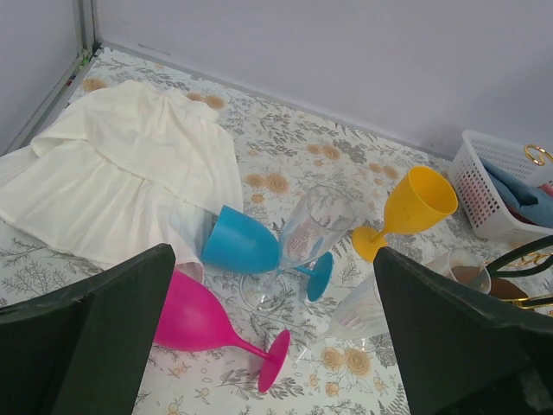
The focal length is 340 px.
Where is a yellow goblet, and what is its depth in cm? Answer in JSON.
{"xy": [409, 212], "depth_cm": 47.0}
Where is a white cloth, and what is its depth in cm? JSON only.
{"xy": [130, 172], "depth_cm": 45.2}
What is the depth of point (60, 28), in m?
0.56
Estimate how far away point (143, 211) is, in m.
0.43
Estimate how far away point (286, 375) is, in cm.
42.3
